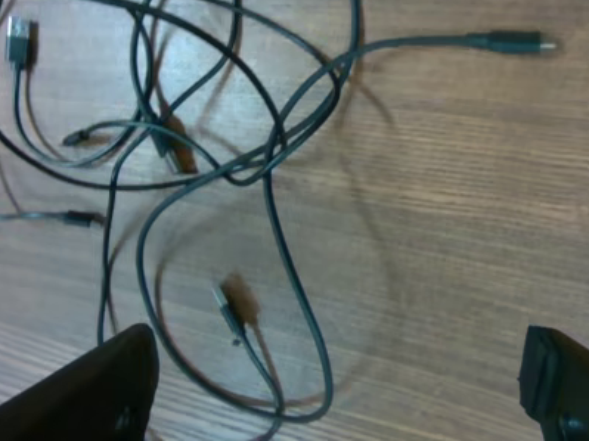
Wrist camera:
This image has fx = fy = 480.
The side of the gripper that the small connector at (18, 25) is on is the left.
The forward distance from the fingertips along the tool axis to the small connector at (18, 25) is 0.258 m.
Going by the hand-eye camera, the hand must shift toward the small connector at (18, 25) up.
